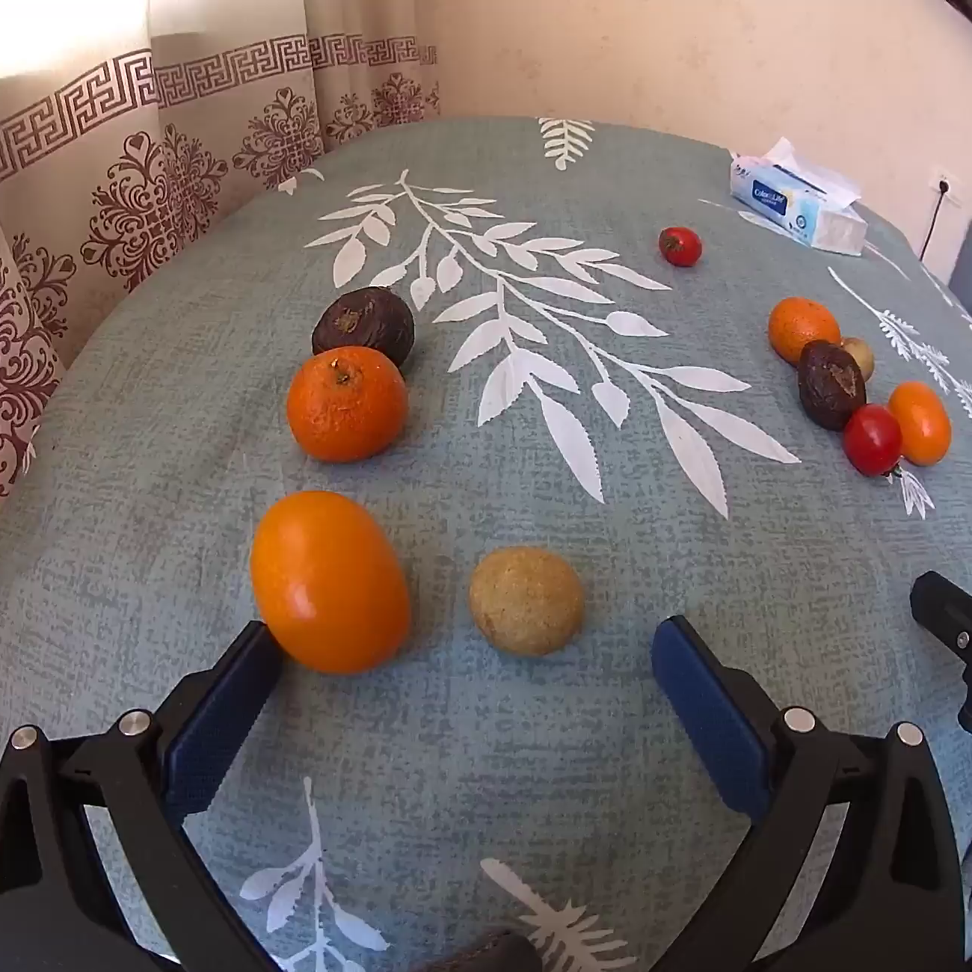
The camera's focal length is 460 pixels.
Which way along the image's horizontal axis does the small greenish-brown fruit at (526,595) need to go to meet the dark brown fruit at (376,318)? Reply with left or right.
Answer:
left
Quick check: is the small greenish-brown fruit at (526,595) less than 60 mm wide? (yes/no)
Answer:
yes
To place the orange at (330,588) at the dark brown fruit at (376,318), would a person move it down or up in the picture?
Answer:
up
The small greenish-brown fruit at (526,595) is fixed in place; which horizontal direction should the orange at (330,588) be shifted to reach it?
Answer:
right
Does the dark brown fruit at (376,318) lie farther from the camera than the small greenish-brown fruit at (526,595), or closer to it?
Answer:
farther
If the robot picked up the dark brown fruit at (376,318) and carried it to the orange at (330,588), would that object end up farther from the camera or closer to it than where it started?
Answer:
closer
